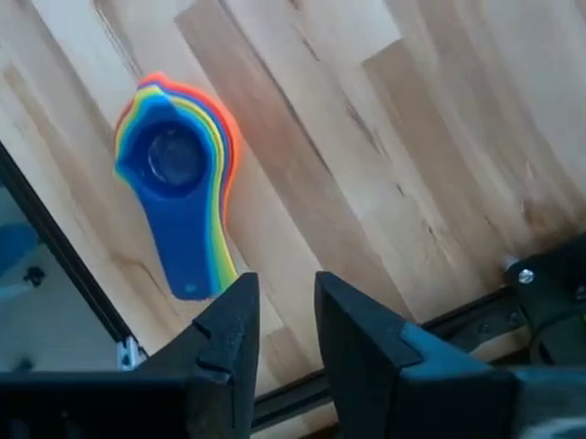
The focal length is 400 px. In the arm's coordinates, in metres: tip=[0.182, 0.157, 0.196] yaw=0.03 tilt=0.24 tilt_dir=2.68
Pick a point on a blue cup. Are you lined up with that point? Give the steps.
Blue cup: pixel (170, 171)
Spot straight below the gripper: (323, 181)
Offset right in the image ≈ -0.095 m
Offset up in the image ≈ 0.013 m
Image right, in the arm's axes = (cos(yaw), sin(yaw)) = (cos(0.03), sin(0.03)) = (1.000, 0.030)
Image up, in the arm's axes = (-sin(yaw), cos(yaw)) = (-0.030, 1.000)
Move = offset right × image right + offset up × image up = -0.095 × (1.000, 0.030) + 0.013 × (-0.030, 1.000) = (-0.095, 0.010) m
New position = tip + move = (0.182, 0.157) + (-0.095, 0.010) = (0.087, 0.167) m
Length of the move = √((-0.095)² + 0.010²) = 0.096 m
Lined up (within 0.02 m)? 0.096 ≥ 0.02, so no
